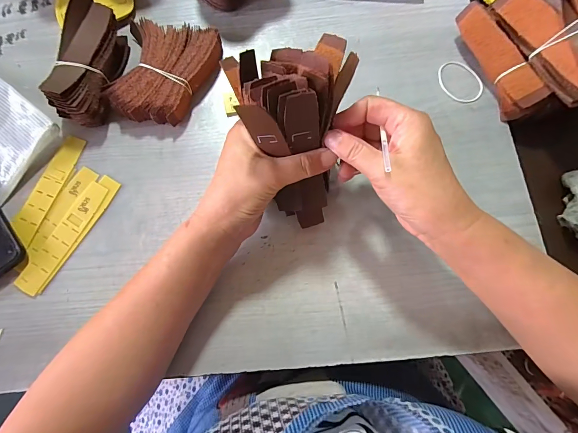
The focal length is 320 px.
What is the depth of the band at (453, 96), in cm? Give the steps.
Opposite edges: (438, 83), (483, 83)
Real span ≈ 5.2 cm
Span in the image = 483 - 438 = 45 px
Distance from the camera = focal length × real span / span in the image = 320 × 5.2 / 45 = 37.0 cm
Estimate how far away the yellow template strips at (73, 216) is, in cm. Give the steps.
Opposite edges: (94, 171), (14, 285)
Real span ≈ 15.1 cm
Span in the image = √((94 - 14)² + (285 - 171)²) = 139 px
Distance from the camera = focal length × real span / span in the image = 320 × 15.1 / 139 = 34.8 cm
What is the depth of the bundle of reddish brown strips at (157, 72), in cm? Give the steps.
Opposite edges: (185, 25), (144, 121)
Real span ≈ 12.0 cm
Span in the image = √((185 - 144)² + (121 - 25)²) = 104 px
Distance from the camera = focal length × real span / span in the image = 320 × 12.0 / 104 = 36.9 cm
